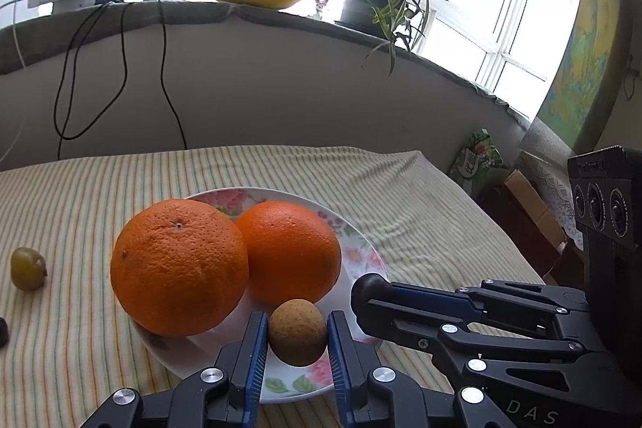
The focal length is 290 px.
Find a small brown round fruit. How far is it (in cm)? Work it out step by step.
Position in the image: (297, 332)
Endpoints: (297, 299), (297, 367)
Span in pixels = 367 - 299 = 68 px
Physical span ≈ 2.8 cm
Depth = focal length * physical span / span in pixels = 290 * 2.8 / 68 = 11.9 cm
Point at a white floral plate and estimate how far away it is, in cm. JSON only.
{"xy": [358, 242], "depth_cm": 23.0}
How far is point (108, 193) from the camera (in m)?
0.249
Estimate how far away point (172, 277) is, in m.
0.114
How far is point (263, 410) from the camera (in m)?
0.146
